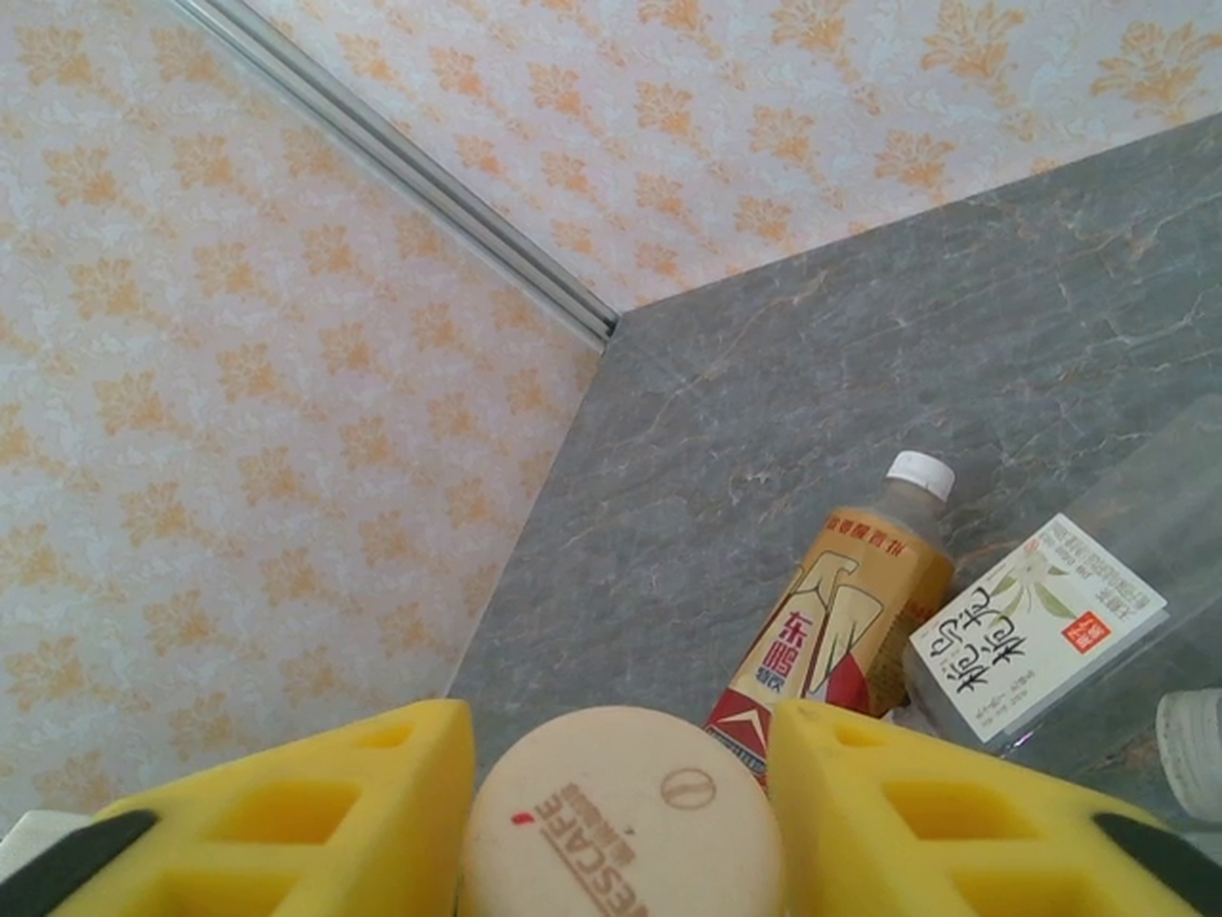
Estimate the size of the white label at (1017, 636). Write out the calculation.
Physical span ≈ 7.9 cm
Opposite edges: (945, 691), (1116, 562)
Apparent span = √((1116 − 945)² + (691 − 562)²) = 214 px
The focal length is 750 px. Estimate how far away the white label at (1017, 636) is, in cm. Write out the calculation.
Depth = focal length × physical span / apparent span = 750 × 7.9 / 214 = 27.7 cm
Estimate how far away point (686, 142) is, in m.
0.589
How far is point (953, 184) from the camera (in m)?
0.514
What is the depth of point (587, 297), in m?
0.854
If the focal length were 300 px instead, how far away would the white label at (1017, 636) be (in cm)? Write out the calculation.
Depth = focal length × physical span / apparent span = 300 × 7.9 / 214 = 11.1 cm
